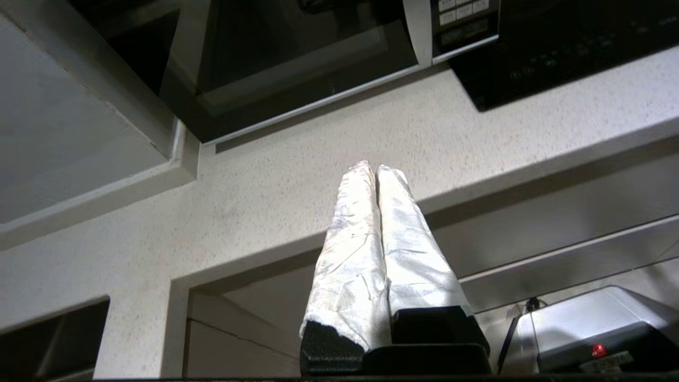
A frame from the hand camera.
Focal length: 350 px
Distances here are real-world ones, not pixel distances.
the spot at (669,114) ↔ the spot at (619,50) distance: 11.9 cm
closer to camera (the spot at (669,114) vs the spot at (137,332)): the spot at (669,114)
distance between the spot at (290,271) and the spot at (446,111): 33.2 cm
